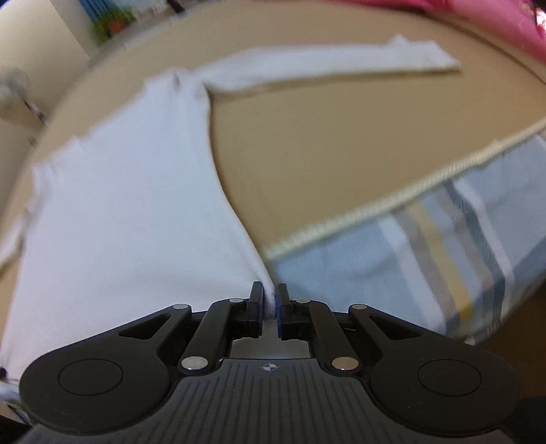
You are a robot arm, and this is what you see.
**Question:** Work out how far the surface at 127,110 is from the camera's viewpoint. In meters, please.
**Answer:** About 0.45 metres

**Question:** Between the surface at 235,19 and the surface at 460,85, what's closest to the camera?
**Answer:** The surface at 460,85

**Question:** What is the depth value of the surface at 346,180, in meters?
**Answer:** About 0.25 metres

